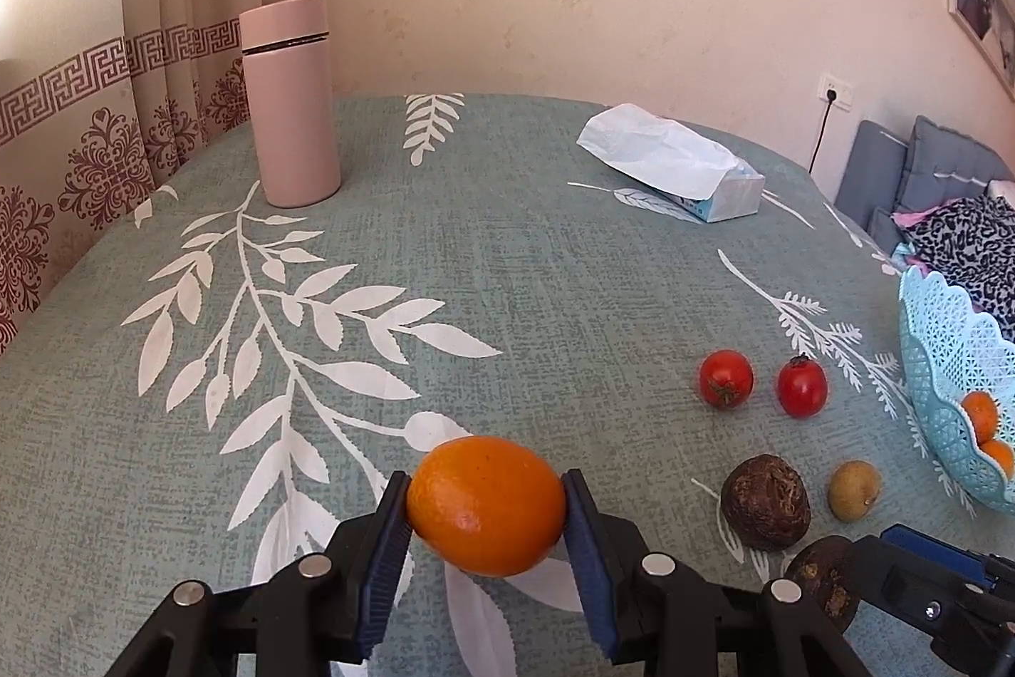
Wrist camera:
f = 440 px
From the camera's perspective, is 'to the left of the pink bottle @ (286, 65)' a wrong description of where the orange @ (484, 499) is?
Yes.
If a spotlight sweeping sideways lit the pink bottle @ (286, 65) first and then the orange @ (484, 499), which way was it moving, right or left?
Right.
